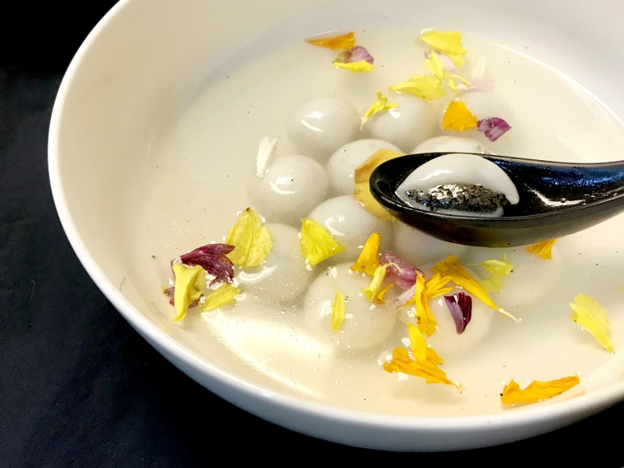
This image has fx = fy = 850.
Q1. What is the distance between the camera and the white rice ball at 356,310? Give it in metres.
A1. 0.232 metres.

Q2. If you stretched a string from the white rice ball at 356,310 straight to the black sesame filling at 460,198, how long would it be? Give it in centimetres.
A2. 4.2 centimetres.

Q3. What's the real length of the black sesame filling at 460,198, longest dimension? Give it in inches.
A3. 1.1 inches.

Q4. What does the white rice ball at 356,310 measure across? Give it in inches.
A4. 1.0 inches.

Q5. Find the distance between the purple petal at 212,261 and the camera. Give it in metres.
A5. 0.243 metres.

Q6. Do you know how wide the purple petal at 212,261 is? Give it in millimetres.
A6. 12 millimetres.

